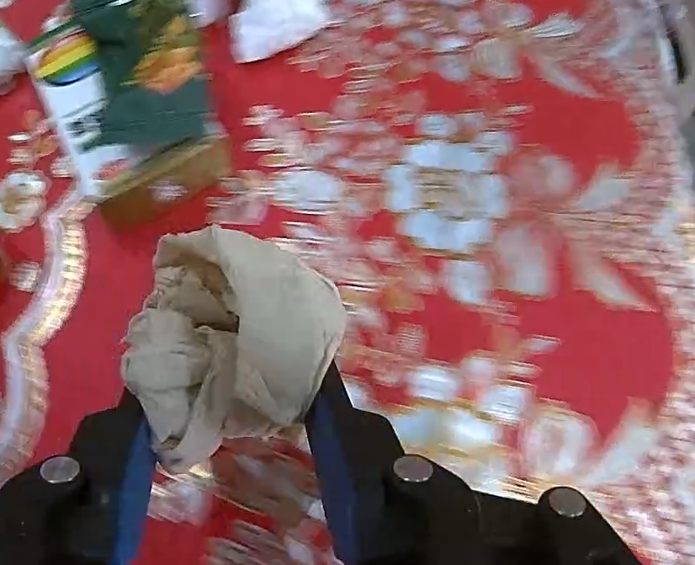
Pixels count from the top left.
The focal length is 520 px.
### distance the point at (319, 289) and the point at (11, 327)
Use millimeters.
roughly 127 millimetres

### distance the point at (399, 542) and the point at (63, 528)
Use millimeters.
roughly 50 millimetres

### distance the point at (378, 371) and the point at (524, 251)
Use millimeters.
roughly 72 millimetres

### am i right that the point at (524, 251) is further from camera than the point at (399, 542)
Yes.

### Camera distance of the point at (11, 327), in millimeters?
163 millimetres from the camera.

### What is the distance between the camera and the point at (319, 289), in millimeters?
It's 115 millimetres away.

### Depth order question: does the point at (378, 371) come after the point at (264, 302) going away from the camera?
Yes.

